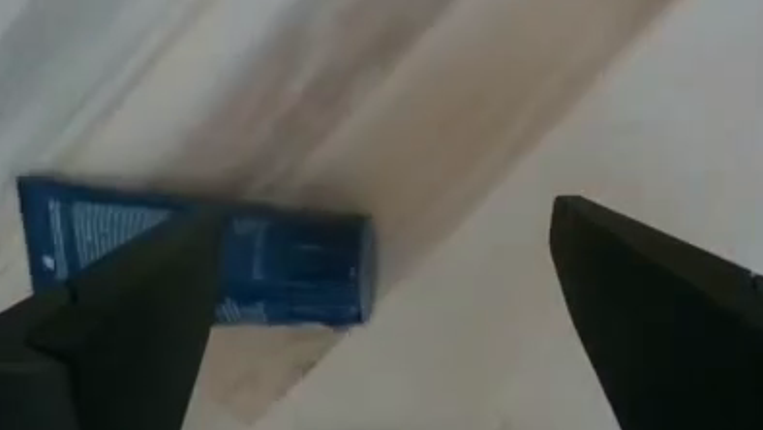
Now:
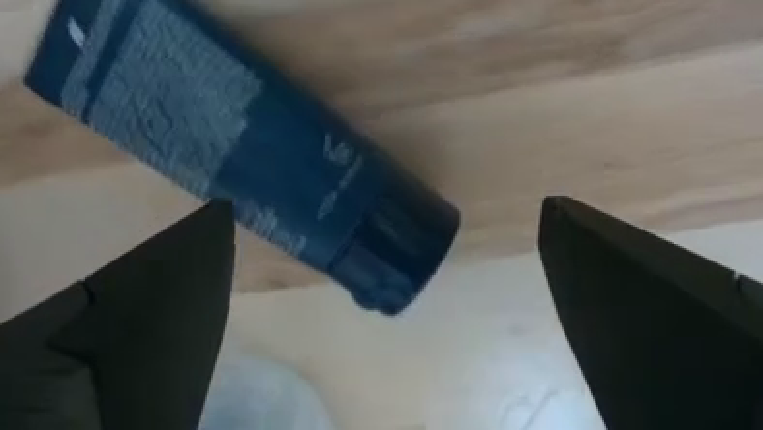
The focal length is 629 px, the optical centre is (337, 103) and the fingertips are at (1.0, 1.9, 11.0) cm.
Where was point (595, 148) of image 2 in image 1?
[436, 114]
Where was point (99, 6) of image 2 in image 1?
[51, 234]
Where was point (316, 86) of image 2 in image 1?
[227, 193]
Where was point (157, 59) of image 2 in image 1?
[103, 242]
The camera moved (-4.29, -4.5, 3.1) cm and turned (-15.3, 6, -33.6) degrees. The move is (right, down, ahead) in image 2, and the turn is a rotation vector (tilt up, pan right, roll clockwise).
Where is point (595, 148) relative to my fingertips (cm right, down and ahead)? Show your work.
Same point in image 1: (436, 114)
Lens distortion: small
Without the rotation = (436, 114) rotated by (15.3, -6, 33.6) degrees = (400, -11)
Shift in x = 400 - 595 = -195 px
Pixels from centre = 400 - 337 = 63 px
Depth = (focal length · move right - pixels from centre · move ahead) / shift = (629 · (-4.29) - 63 · 3.1) / (-195) = (-2698.41 - 195.3) / (-195) = -2893.71 / (-195) = 14.8 cm
Right of the camera = (x - centre x) · depth / focal length = (595 - 337) · 14.8 / 629 = 6.1 cm
Down from the camera = (y - centre y) · depth / focal length = (148 - 103) · 14.8 / 629 = 1.1 cm
From the fingertips = (right, down, depth) - fingertips = (6.1, 1.1, 14.8) - (1.0, 1.9, 11.0) = (5.1, -0.8, 3.8) cm
Is that point where the fingertips would close? no
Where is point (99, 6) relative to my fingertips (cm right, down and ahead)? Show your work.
Same point in image 1: (51, 234)
Lens distortion: small
Without the rotation = (51, 234) rotated by (15.3, -6, 33.6) degrees = (-12, -137)
Shift in y = -137 - 6 = -143 px
Pixels from centre = -137 - 103 = -240 px
Depth = (focal length · move down - pixels from centre · move ahead) / shift = (629 · (-4.5) - (-240) · 3.1) / (-143) = (-2830.5 - (-744)) / (-143) = -2086.5 / (-143) = 14.6 cm
Right of the camera = (x - centre x) · depth / focal length = (99 - 337) · 14.6 / 629 = -5.5 cm
Down from the camera = (y - centre y) · depth / focal length = (6 - 103) · 14.6 / 629 = -2.3 cm
From the fingertips = (right, down, depth) - fingertips = (-5.5, -2.3, 14.6) - (1.0, 1.9, 11.0) = (-6.5, -4.2, 3.6) cm
Is that point where the fingertips would close? no
